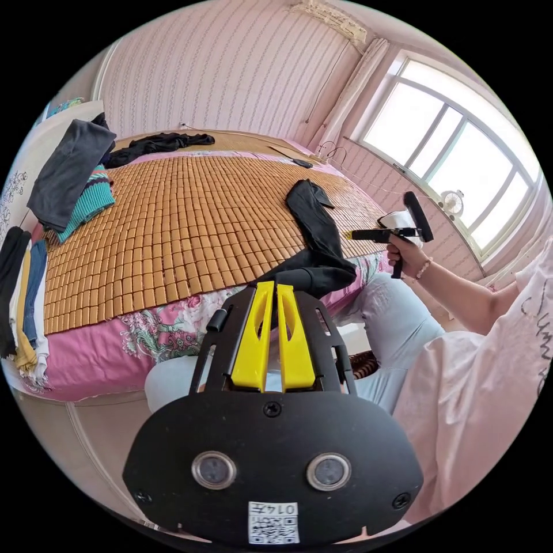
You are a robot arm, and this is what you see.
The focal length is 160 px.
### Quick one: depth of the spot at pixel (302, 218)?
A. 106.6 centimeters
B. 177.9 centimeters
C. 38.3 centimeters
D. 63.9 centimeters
D.

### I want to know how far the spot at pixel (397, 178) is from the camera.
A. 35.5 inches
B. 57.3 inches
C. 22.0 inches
B.

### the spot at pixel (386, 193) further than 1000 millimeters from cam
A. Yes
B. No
A.

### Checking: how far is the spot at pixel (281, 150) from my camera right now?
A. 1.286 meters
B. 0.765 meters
A.

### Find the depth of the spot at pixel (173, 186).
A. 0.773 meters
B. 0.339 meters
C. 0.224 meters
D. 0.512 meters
D.

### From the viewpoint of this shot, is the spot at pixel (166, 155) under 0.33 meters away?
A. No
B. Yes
A.

